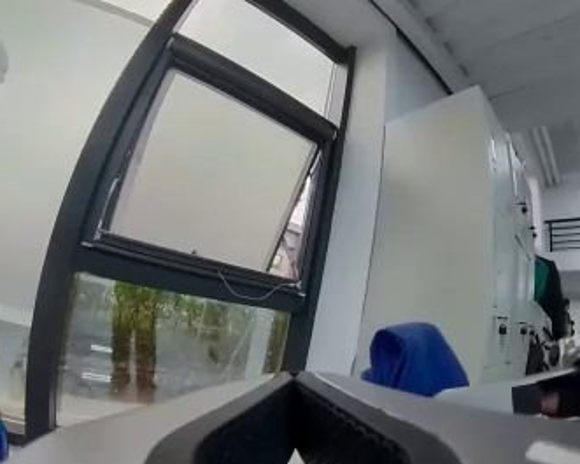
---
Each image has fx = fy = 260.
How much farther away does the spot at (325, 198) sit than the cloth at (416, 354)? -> 1040 millimetres.
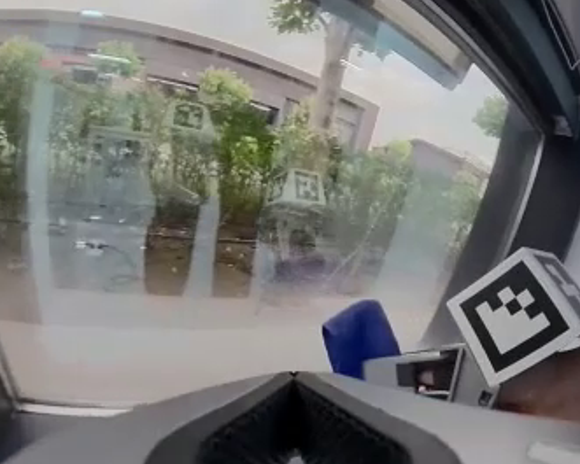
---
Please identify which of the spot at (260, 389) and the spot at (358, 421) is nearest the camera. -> The spot at (358, 421) is closer to the camera.
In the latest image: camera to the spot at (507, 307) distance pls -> Estimated at 132 millimetres.
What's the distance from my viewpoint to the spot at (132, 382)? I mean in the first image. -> It's 1002 millimetres away.
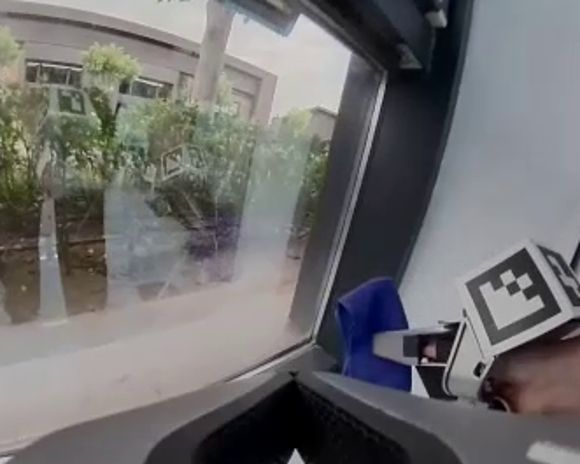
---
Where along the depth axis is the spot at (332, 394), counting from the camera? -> About 81 millimetres from the camera.
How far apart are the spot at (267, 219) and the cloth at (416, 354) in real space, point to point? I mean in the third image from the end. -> Straight line: 1147 millimetres.
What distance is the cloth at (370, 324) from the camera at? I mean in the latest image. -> The depth is 257 millimetres.
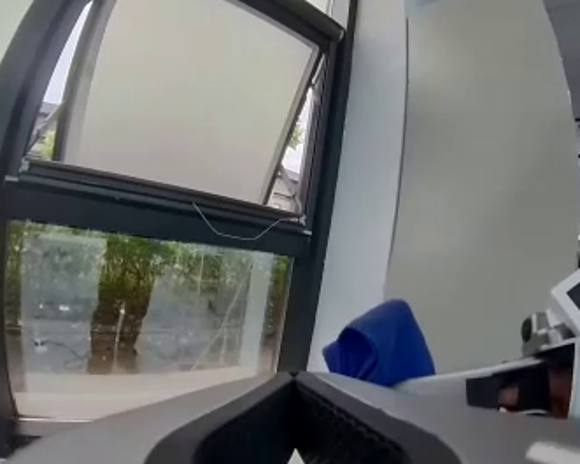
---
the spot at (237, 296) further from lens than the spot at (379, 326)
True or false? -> true
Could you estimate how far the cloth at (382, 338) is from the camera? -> 158 millimetres.
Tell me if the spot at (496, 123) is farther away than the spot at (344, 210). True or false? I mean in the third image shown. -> false
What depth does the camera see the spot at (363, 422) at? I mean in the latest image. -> Around 64 millimetres.
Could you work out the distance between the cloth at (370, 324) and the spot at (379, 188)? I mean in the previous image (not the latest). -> My estimate is 264 millimetres.
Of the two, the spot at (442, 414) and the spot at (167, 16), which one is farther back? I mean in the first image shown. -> The spot at (167, 16) is more distant.
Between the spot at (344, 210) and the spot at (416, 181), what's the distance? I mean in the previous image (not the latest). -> About 140 millimetres.
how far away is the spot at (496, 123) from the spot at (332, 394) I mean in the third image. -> My estimate is 448 millimetres.
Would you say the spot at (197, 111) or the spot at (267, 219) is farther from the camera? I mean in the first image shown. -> That would be the spot at (267, 219).
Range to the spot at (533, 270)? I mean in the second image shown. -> The spot at (533, 270) sits about 128 millimetres away.
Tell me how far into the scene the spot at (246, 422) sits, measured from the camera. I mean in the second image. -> Around 69 millimetres.
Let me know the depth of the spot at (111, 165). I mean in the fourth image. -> 757 millimetres or so.
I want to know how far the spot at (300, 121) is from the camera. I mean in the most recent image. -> Around 1038 millimetres.
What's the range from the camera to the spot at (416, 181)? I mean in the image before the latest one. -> 406 millimetres.
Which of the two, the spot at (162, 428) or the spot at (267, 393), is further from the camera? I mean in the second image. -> Looks like the spot at (267, 393).
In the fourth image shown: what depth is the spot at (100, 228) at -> Estimated at 537 millimetres.
